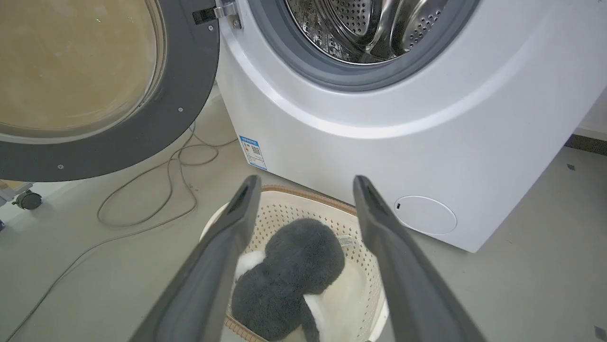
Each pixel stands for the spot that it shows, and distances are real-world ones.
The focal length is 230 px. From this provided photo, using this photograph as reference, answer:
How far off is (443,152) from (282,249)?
0.300 metres

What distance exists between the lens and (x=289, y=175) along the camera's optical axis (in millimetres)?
625

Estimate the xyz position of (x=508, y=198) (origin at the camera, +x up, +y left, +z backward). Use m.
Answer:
(-0.045, -0.306, -0.341)

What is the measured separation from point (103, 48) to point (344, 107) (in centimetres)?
37.1

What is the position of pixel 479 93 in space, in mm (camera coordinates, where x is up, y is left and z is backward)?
(93, -217, -284)

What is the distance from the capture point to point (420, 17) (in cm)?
56.6

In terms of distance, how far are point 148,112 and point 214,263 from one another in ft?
1.372

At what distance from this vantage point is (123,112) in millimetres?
366

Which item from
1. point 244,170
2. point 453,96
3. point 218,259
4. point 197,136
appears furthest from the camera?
point 197,136

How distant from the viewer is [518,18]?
22.7 centimetres

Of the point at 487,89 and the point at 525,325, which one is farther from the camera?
the point at 525,325

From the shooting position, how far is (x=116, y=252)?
1.901 feet

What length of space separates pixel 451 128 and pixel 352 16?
499 mm

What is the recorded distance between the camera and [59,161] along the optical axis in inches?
13.41

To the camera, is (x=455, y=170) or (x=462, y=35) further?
(x=455, y=170)

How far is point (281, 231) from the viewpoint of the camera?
444mm

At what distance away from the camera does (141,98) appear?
37.0 cm

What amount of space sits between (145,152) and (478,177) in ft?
1.858

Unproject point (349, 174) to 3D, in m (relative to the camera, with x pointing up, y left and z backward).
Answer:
(-0.011, -0.097, -0.493)

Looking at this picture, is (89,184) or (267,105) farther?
(89,184)

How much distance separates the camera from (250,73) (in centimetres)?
46.8

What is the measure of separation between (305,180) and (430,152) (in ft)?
1.028

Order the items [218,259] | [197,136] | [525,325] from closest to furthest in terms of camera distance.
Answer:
1. [218,259]
2. [525,325]
3. [197,136]
